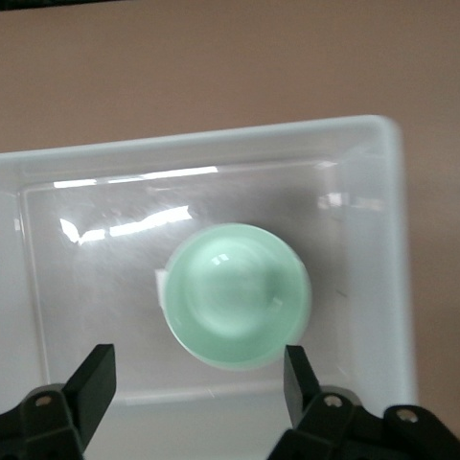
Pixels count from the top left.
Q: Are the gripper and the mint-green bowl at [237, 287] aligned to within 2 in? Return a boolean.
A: true
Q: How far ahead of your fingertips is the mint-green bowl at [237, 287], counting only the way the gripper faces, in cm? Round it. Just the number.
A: 19
